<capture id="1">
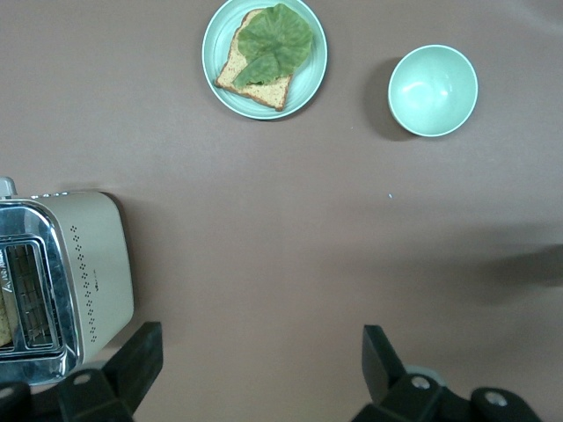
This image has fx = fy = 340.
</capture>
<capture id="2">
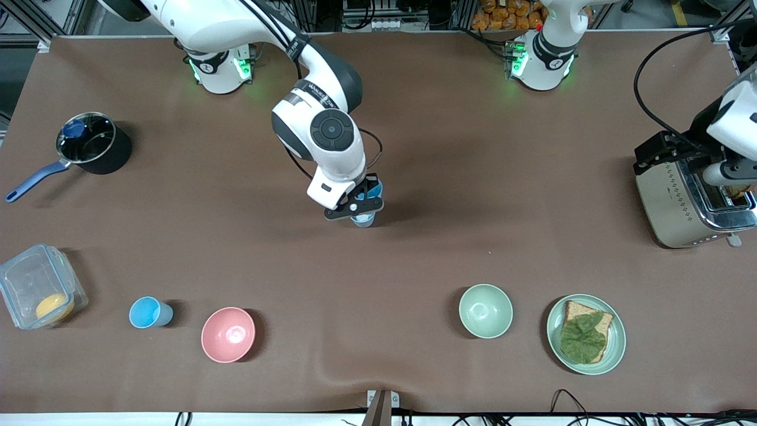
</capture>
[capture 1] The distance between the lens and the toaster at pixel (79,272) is 45.6 centimeters.
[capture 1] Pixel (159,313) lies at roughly 62.2 centimeters from the camera.
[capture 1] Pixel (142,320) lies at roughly 62.5 centimeters from the camera.
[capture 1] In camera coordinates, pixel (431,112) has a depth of 55.6 centimeters.
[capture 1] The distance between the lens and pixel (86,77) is 56.7 centimeters.
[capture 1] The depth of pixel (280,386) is 63.8 centimeters.
